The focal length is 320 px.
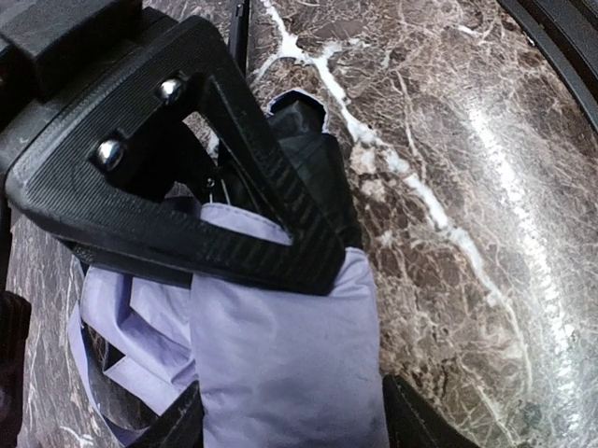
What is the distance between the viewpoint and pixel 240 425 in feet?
0.232

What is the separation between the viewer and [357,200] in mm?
124

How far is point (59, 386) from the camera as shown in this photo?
21.0 cm

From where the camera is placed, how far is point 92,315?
0.341 ft

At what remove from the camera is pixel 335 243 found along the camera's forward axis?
84 millimetres

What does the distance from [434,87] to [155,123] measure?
11.1 centimetres

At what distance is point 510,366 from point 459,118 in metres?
0.095

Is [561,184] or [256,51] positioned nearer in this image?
[561,184]

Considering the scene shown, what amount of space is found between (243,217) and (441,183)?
76 millimetres

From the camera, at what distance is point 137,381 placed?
115 millimetres

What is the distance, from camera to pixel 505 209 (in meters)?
0.097

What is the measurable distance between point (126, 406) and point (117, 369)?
0.074m

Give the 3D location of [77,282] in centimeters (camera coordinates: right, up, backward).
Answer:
(-17.0, -4.5, -21.3)

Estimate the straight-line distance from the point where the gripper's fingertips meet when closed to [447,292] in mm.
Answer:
61

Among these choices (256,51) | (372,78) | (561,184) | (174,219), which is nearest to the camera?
(174,219)

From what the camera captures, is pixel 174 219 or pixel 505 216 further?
pixel 505 216

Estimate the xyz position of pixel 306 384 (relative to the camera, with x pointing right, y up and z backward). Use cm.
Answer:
(0.4, -4.0, -7.5)

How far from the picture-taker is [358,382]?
0.252 ft

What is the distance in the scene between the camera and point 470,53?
0.112 metres

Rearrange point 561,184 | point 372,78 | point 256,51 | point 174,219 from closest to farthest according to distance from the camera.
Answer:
point 174,219 → point 561,184 → point 372,78 → point 256,51

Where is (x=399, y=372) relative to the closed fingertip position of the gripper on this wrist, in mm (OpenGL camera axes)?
(37, 0, -11)

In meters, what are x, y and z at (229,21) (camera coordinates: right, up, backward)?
(-0.043, 0.142, -0.190)

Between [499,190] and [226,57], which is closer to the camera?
[226,57]

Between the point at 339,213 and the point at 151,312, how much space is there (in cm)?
7.5

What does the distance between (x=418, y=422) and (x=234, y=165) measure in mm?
81

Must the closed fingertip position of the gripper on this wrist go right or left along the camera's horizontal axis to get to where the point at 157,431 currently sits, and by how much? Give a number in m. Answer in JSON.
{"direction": "left", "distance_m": 0.034}

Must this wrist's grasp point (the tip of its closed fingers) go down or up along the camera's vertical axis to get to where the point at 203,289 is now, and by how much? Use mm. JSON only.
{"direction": "up", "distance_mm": 37}
